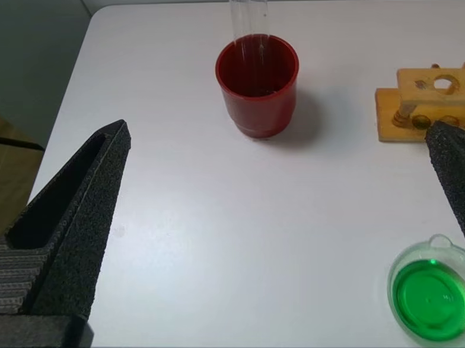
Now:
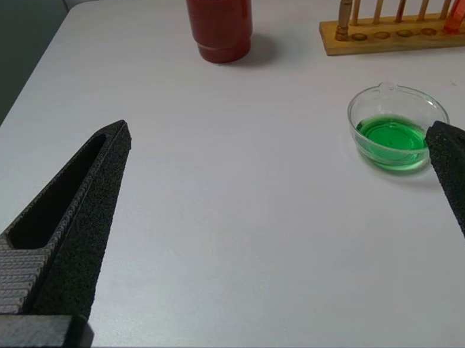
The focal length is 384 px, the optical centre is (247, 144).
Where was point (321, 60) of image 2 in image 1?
[371, 144]
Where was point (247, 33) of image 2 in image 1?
[288, 113]
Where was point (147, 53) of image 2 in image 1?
[176, 111]
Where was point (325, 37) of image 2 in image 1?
[380, 114]
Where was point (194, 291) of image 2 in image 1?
out of view
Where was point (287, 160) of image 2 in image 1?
[316, 301]
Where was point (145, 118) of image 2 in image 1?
[172, 214]
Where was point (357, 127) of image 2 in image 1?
[397, 274]
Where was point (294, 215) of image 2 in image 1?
out of view
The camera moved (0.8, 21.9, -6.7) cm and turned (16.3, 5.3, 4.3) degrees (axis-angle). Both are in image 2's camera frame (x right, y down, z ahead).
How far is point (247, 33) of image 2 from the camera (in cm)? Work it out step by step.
Match in image 1: (288, 113)
Lens distortion: small
Corrected for the turn = (288, 113) rotated by (-16.3, -5.3, -4.3) degrees = (254, 222)
Parallax in y = 222 − 33 = 189 px
Pixels from centre = 222 − 144 = 78 px
Depth = (focal length × move down − pixels from centre × move ahead) ÷ parallax = (384 × 21.9 − 78 × (-6.7)) ÷ 189 = (8409.6 − (-522.6)) ÷ 189 = 8932.2 ÷ 189 = 47.3 cm
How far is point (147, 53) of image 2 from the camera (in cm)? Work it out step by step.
Match in image 1: (176, 111)
Lens distortion: small
Corrected for the turn = (176, 111) rotated by (-16.3, -5.3, -4.3) degrees = (138, 229)
Parallax in y = 229 − 53 = 176 px
Pixels from centre = 229 − 144 = 85 px
Depth = (focal length × move down − pixels from centre × move ahead) ÷ parallax = (384 × 21.9 − 85 × (-6.7)) ÷ 176 = (8409.6 − (-569.5)) ÷ 176 = 8979.1 ÷ 176 = 51.0 cm
